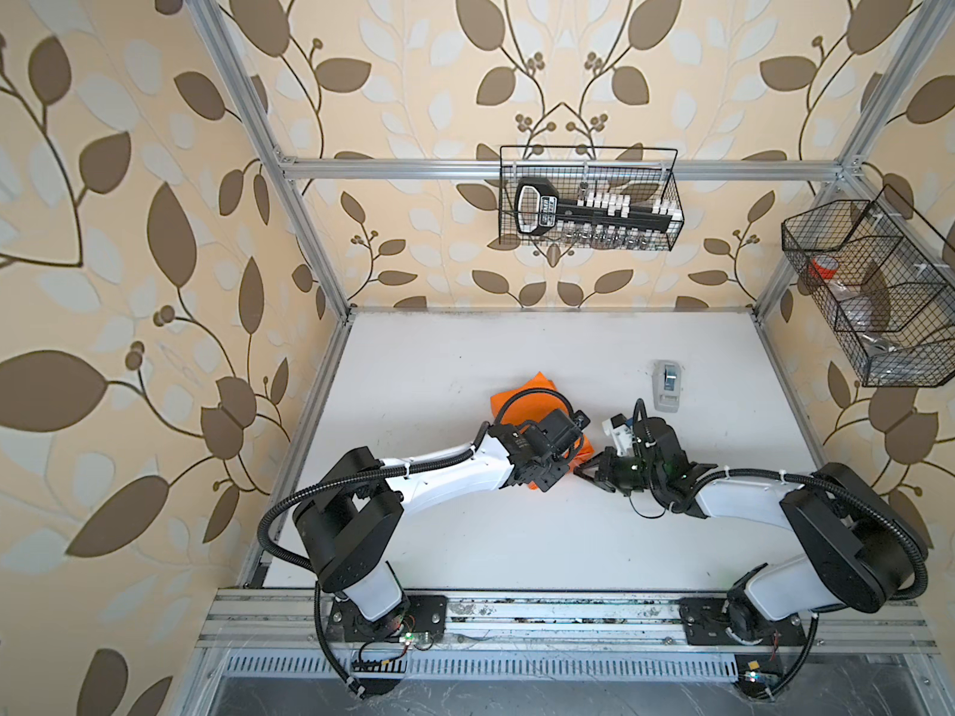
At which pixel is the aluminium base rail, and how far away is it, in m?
(256, 635), 0.742 m
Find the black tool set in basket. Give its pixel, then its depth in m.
(538, 210), 0.861 m
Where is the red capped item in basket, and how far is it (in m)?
(823, 264), 0.886 m
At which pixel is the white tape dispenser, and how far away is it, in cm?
(667, 374), 102.3 cm
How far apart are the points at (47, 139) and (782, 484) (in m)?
0.953
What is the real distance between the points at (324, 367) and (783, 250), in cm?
112.5
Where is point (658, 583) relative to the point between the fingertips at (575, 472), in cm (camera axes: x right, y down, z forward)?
14.1, 18.1, -8.1
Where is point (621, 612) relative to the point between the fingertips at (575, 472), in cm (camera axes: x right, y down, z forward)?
6.7, 21.3, -11.5
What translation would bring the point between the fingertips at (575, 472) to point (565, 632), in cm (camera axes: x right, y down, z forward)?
-3.3, 23.6, -13.5
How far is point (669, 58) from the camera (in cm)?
78.7
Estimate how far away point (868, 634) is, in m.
0.748
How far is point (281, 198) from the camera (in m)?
0.968
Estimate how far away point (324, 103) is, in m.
0.849
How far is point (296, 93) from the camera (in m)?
0.839
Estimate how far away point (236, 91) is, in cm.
80.6
